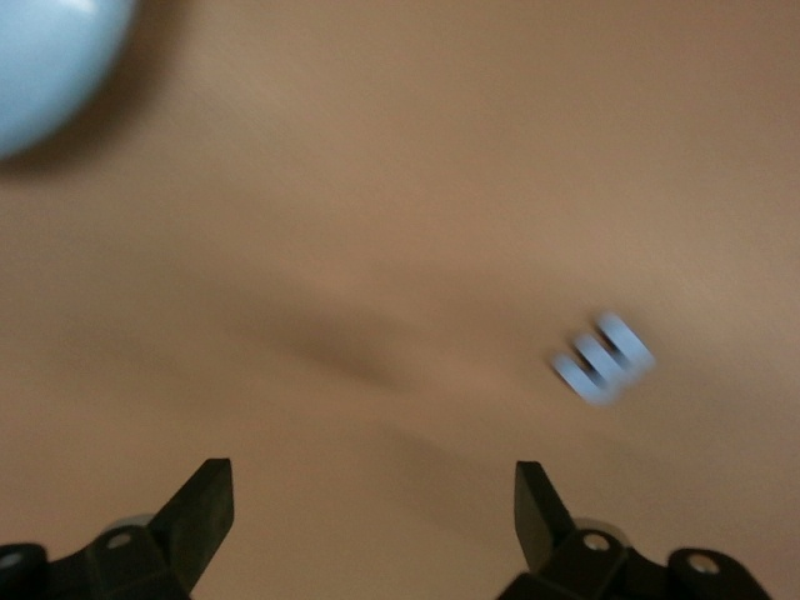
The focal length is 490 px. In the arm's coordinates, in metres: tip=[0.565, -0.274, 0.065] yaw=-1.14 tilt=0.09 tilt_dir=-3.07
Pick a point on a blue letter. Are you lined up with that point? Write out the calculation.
Blue letter: at (603, 356)
Where the gripper would land: (387, 409)
Error right in the image ≈ 0.100 m
Error up in the image ≈ 0.027 m
Image right, in the arm's axes = (cos(yaw), sin(yaw)) = (cos(-1.14), sin(-1.14)) = (0.418, -0.909)
Image up, in the arm's axes = (-sin(yaw), cos(yaw)) = (0.909, 0.418)
Move = error right × image right + error up × image up = 0.100 × (0.418, -0.909) + 0.027 × (0.909, 0.418) = (0.066, -0.080) m
New position = tip + move = (0.565, -0.274) + (0.066, -0.080) = (0.631, -0.354) m
Distance to move = √(0.066² + (-0.080)²) = 0.104 m
Lined up (within 0.02 m)? 0.104 ≥ 0.02, so no
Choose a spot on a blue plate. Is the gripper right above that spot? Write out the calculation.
Blue plate: at (44, 56)
Where the gripper would land: (387, 409)
Error right in the image ≈ -0.139 m
Error up in the image ≈ 0.161 m
Image right, in the arm's axes = (cos(yaw), sin(yaw)) = (cos(-1.14), sin(-1.14)) = (0.418, -0.909)
Image up, in the arm's axes = (-sin(yaw), cos(yaw)) = (0.909, 0.418)
Move = error right × image right + error up × image up = -0.139 × (0.418, -0.909) + 0.161 × (0.909, 0.418) = (0.088, 0.194) m
New position = tip + move = (0.565, -0.274) + (0.088, 0.194) = (0.653, -0.080) m
Distance to move = √(0.088² + 0.194²) = 0.213 m
Lined up (within 0.02 m)? 0.213 ≥ 0.02, so no
